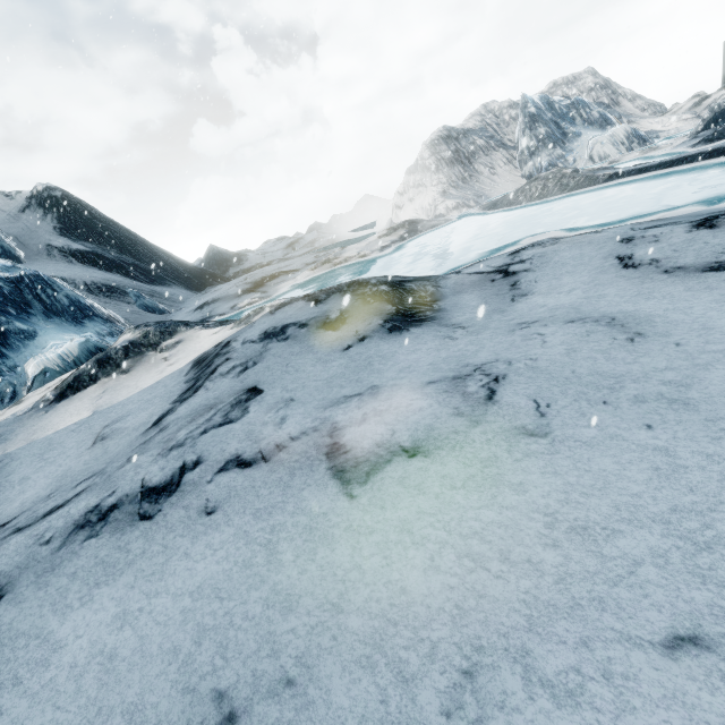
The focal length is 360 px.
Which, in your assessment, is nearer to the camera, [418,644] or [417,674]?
[417,674]

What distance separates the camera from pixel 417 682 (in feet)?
5.23

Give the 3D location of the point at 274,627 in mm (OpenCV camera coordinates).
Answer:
(-502, 1514, 2074)

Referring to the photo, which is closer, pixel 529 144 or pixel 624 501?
pixel 624 501

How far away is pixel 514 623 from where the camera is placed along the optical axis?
1671 millimetres

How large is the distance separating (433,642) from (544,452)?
140 centimetres

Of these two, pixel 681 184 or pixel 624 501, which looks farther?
pixel 681 184

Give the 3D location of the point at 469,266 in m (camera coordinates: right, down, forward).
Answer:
(2.50, -2.23, 8.46)

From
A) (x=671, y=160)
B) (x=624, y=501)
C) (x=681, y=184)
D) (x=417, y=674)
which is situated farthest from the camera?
(x=671, y=160)

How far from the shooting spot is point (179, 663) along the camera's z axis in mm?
2076

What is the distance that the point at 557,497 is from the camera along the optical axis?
2174 mm

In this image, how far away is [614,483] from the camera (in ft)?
7.00

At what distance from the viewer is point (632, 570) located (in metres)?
1.70

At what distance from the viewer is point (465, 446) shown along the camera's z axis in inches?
110

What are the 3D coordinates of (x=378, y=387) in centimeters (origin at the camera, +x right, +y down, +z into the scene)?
(18, 28, 404)

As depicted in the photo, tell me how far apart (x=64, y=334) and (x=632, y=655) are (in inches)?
692

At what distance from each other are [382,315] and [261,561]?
431 centimetres

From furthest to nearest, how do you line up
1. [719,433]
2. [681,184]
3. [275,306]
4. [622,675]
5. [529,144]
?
[529,144]
[681,184]
[275,306]
[719,433]
[622,675]

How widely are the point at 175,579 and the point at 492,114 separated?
113 ft

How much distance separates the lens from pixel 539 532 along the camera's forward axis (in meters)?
2.02

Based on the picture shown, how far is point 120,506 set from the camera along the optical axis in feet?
11.8

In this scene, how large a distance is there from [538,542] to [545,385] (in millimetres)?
1526

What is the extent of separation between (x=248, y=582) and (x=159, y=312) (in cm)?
2124
